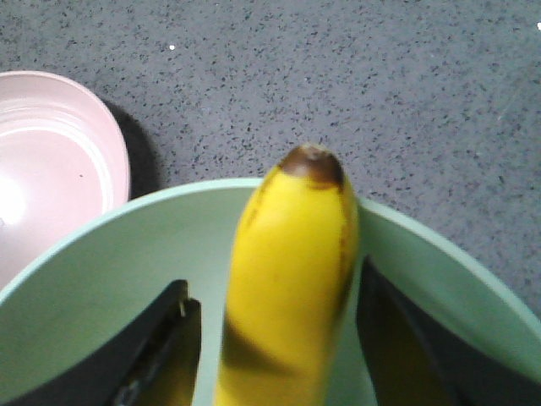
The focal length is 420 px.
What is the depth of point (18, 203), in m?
0.265
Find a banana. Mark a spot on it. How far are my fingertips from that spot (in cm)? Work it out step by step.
Where the fingertips would meet: at (278, 307), depth ≈ 11.7 cm
Banana: at (293, 257), depth ≈ 10.6 cm
Forward = object depth - fingertip depth = 10.6 - 11.7 = -1.1 cm
Right of the fingertips ≈ 0.4 cm
Down from the fingertips ≈ -1.6 cm
Total distance = √(forward² + right² + down²) = √((-1.1)² + 0.4² + (-1.6)²) = 2.0 cm
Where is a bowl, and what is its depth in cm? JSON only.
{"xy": [73, 298], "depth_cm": 15.5}
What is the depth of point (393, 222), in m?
0.128
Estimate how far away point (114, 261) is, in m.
0.157
